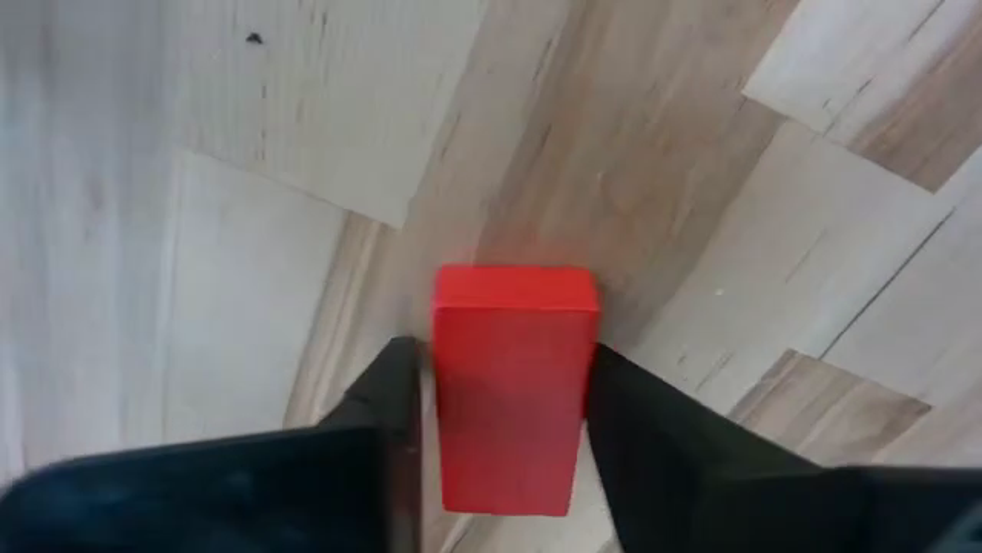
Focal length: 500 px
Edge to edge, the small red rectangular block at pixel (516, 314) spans 2.8 centimeters.
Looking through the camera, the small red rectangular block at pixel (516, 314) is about 8.8 centimeters away.
